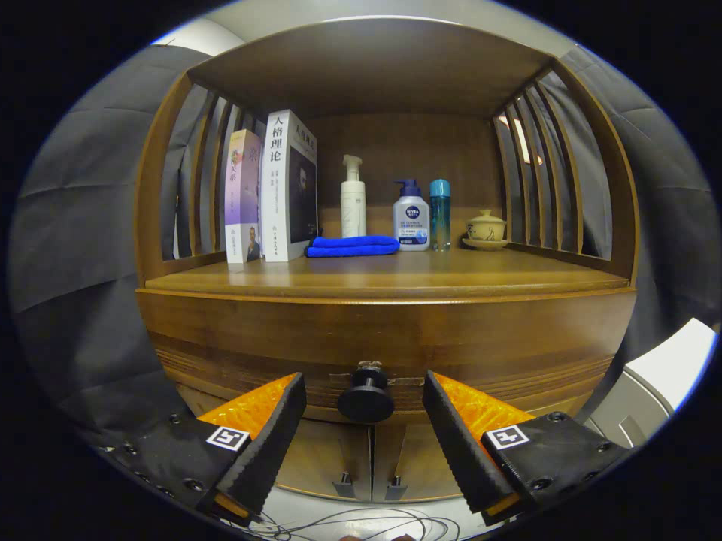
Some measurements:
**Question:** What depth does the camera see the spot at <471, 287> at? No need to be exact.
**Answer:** 17 cm

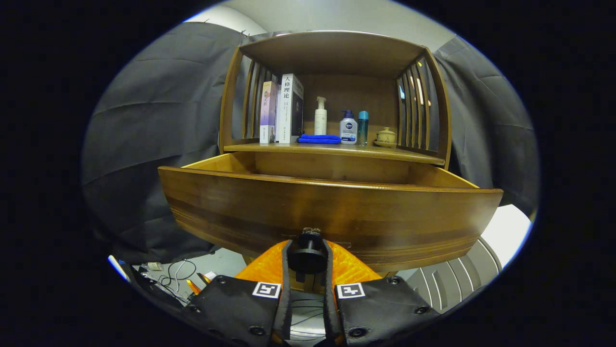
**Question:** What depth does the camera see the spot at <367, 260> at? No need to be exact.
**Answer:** 16 cm

